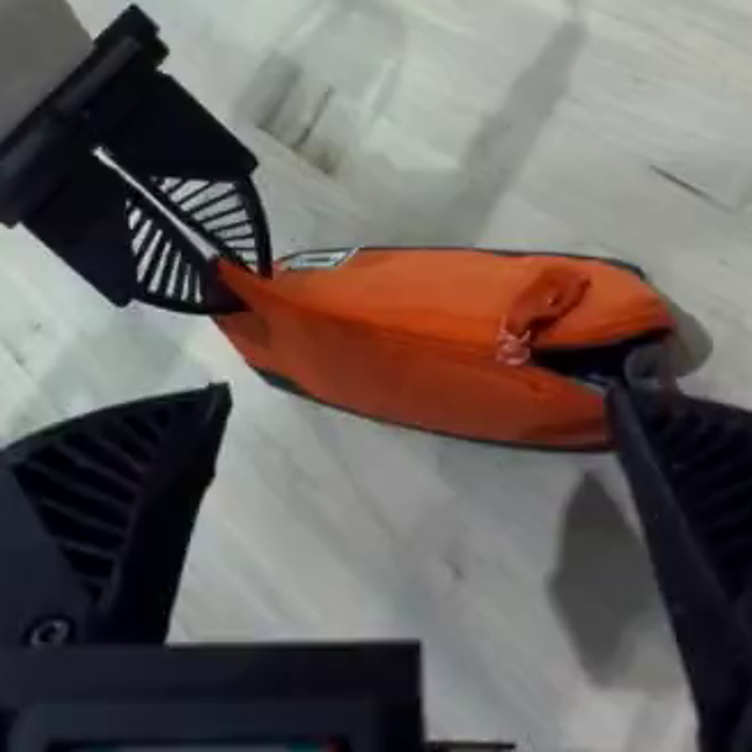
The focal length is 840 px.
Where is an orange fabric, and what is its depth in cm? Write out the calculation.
Location: (372, 329)
Endpoints: (434, 429), (448, 251)
Size in the image = √((448 - 434)² + (429 - 251)²) = 179 px
Actual size ≈ 7.9 cm
Depth = focal length × actual size / size in the image = 840 × 7.9 / 179 = 37.1 cm
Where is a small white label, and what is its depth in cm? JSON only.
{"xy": [317, 260], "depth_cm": 40.9}
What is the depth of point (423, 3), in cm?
48.3
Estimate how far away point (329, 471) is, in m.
0.447
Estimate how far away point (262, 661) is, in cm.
9.8
